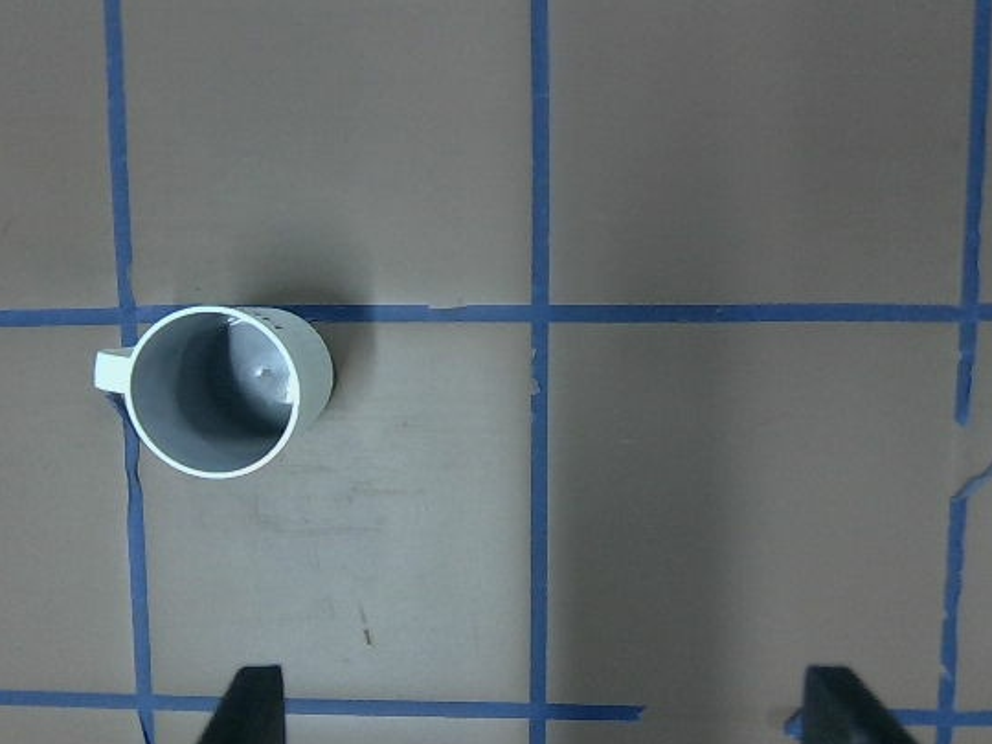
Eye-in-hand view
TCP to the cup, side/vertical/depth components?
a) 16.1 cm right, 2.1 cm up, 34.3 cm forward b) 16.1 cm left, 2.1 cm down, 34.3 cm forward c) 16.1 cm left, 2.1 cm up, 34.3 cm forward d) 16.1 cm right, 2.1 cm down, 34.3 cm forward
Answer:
c)
